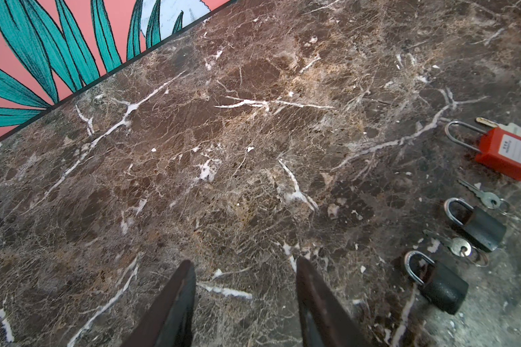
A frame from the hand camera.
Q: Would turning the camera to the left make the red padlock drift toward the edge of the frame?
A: yes
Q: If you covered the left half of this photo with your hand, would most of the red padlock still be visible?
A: yes
